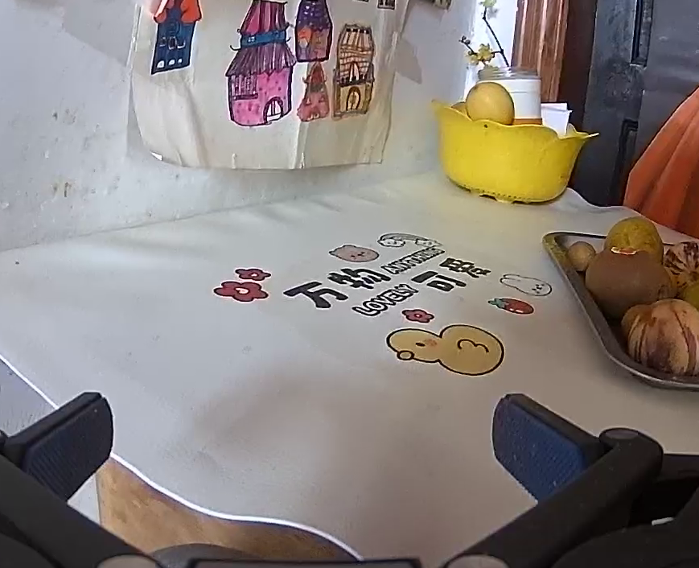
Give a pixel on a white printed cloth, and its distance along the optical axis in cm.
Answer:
(298, 340), 30.3 cm

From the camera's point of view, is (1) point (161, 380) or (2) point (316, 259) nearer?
(1) point (161, 380)

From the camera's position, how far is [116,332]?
0.910 feet

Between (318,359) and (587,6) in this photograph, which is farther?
(587,6)

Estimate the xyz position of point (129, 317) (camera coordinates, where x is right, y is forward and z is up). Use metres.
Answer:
(-0.114, 0.296, -0.018)

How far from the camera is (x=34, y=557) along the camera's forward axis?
0.058 meters

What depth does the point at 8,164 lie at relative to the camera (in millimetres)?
331

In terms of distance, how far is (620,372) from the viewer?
0.311 meters

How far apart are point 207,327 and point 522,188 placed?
1.647 ft

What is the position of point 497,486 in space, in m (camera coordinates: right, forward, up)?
(0.057, 0.212, -0.076)

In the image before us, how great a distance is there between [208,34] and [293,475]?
1.174 ft

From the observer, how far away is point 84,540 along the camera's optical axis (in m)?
0.064

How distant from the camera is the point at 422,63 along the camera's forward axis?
28.77 inches

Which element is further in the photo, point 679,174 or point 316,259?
point 679,174

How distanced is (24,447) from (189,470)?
0.366ft

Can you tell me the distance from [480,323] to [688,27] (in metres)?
0.834

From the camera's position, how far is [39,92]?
1.091 feet

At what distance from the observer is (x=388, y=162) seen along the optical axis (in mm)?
721
